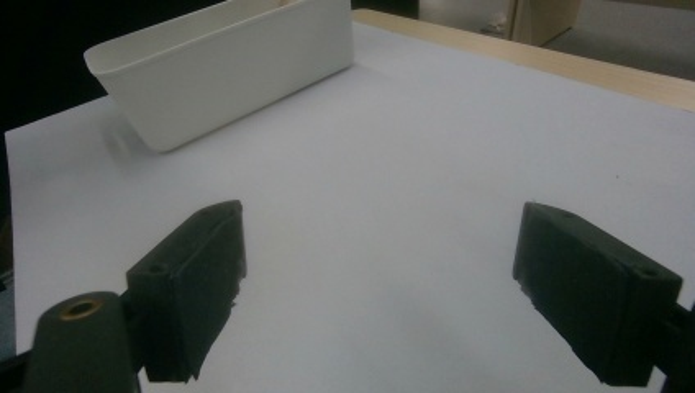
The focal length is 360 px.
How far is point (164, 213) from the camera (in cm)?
29.6
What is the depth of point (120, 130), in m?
0.41
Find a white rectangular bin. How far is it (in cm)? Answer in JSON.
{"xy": [195, 69], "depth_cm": 33.3}
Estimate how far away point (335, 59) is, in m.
0.42
